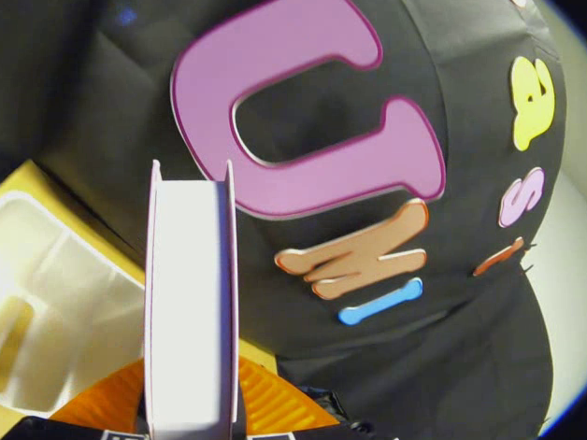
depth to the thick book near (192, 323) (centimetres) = 8.6
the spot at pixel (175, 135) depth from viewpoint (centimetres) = 23.3
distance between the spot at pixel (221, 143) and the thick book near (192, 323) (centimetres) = 19.9
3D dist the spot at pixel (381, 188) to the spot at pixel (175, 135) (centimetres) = 21.1
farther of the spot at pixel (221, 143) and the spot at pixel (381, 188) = spot at pixel (381, 188)
